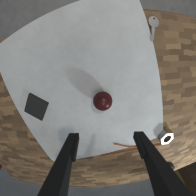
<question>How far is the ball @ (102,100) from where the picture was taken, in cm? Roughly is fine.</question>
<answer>Somewhere near 21 cm.</answer>
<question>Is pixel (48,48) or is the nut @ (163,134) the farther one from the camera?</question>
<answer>The nut @ (163,134) is more distant.</answer>
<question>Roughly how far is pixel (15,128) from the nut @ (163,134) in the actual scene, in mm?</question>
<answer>Around 407 mm.</answer>
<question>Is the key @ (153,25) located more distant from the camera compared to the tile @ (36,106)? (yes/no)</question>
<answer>no</answer>
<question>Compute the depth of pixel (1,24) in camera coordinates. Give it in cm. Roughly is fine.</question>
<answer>It's about 66 cm away.</answer>
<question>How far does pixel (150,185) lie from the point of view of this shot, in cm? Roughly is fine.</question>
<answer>161 cm from the camera.</answer>
